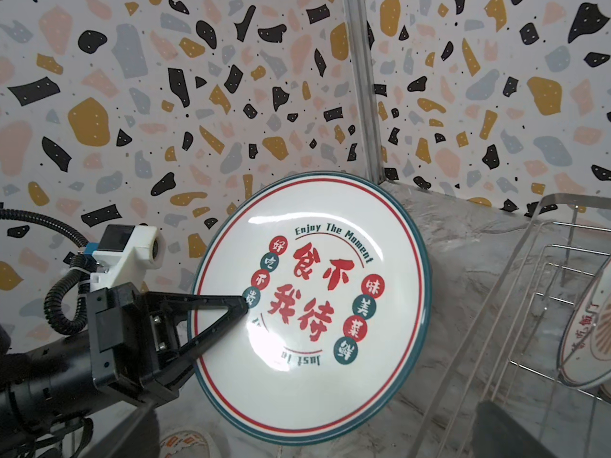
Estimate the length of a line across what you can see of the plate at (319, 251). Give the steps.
True size ≈ 19.7 cm
Opposite edges: (307, 173), (318, 441)
Size in the image = sqrt((318 - 307)^2 + (441 - 173)^2) = 268 px
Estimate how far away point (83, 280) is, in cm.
26.7
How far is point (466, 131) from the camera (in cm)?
61.6
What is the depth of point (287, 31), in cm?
63.2
